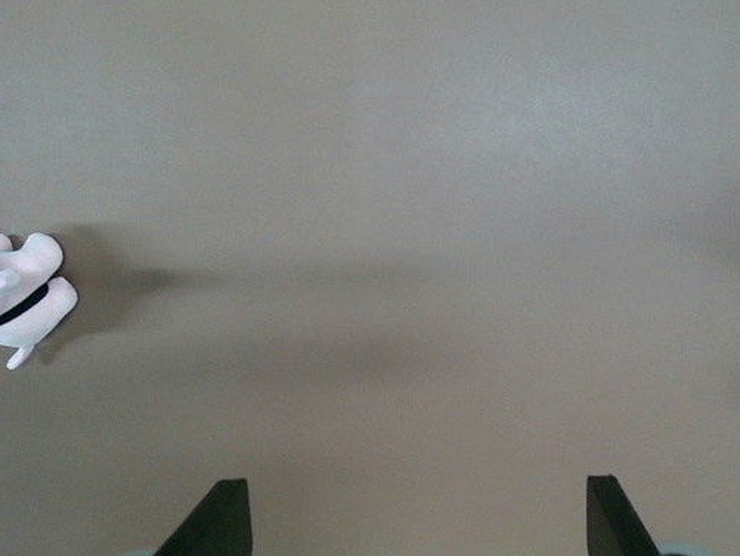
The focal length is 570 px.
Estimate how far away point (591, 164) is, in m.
0.62
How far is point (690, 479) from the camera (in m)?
0.68
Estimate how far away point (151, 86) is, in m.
0.60
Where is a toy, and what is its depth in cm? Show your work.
Location: (25, 300)
Edge pixels: (29, 237), (29, 357)
Apparent size = 357 - 237 = 120 px
True size ≈ 13.2 cm
Depth = focal length · true size / apparent size = 570 · 13.2 / 120 = 62.7 cm
